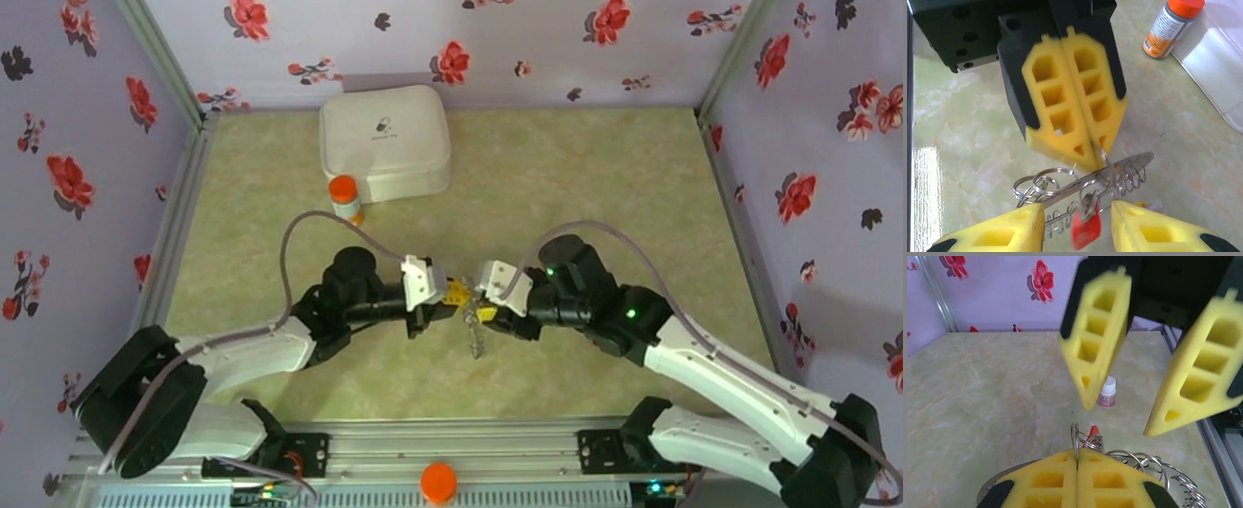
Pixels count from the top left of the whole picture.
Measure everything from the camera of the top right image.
Prompt: Who's farther from the camera here, the orange-capped bottle near (1161, 32) or the bench near (958, 136)?
Response: orange-capped bottle

Prompt: Pixel (1092, 51) — depth? Use mm.
Response: 101

Prompt: distance camera pixel (922, 91)
Use mm.
Response: 298

Prompt: distance from pixel (1037, 224) to the orange-capped bottle near (1161, 32)? Use mm.
Response: 384

